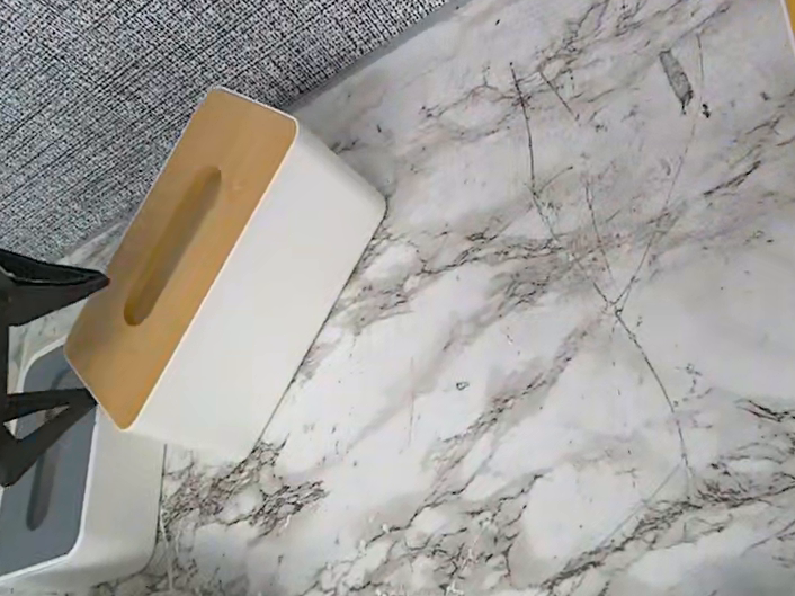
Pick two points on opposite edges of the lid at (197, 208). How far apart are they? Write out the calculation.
True size ≈ 20.3 cm
Edge pixels: (93, 392), (257, 103)
Size in pixels = √((257 − 93)² + (392 − 103)²) = 332 px
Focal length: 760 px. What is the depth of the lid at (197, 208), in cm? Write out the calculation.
Depth = focal length × true size / size in pixels = 760 × 20.3 / 332 = 46.5 cm
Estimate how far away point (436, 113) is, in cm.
53.9
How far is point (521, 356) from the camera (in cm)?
43.2
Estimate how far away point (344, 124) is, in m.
0.596
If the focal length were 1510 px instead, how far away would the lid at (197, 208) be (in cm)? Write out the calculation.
Depth = focal length × true size / size in pixels = 1510 × 20.3 / 332 = 92.3 cm
